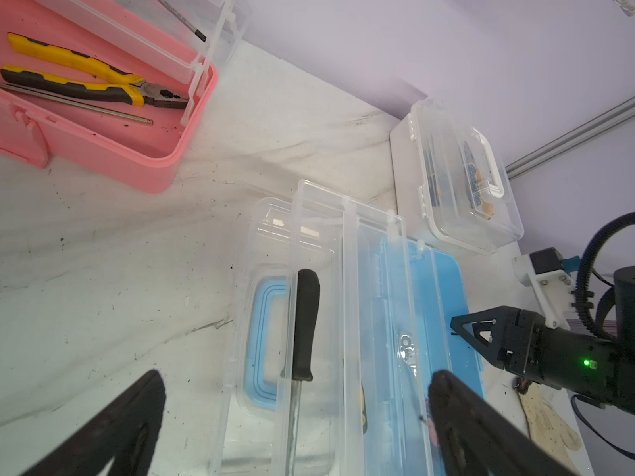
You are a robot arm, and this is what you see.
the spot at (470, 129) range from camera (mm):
548
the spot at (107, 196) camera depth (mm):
266
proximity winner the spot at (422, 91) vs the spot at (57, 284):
spot at (57, 284)
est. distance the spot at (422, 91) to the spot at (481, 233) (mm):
326
